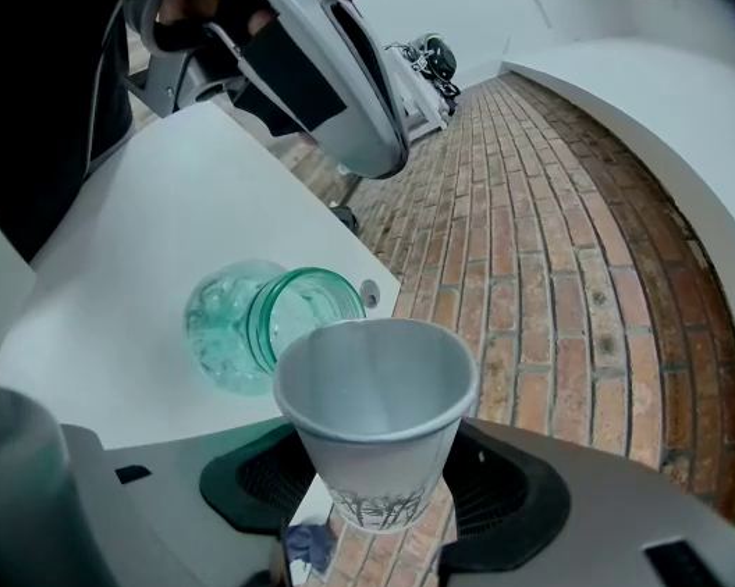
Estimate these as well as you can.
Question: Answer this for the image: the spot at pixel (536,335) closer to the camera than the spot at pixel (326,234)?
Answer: Yes.

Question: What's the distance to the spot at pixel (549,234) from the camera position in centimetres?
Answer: Roughly 34.7 centimetres.

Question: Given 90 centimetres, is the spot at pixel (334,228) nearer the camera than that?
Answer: Yes.

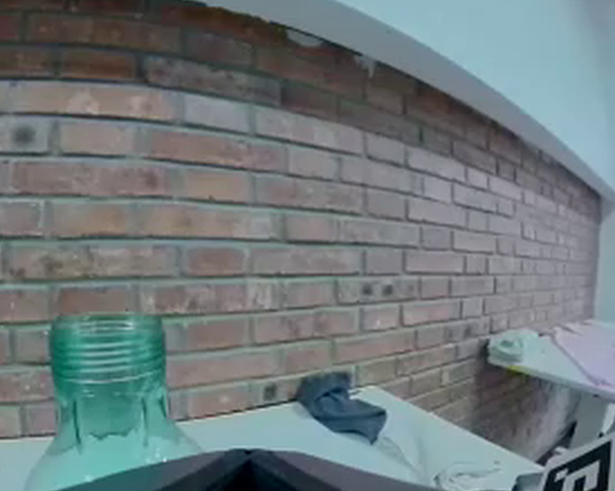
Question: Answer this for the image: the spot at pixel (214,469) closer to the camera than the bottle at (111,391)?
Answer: Yes.

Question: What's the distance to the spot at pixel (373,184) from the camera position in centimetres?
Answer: Roughly 66.9 centimetres.

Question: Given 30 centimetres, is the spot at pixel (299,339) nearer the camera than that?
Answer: No.

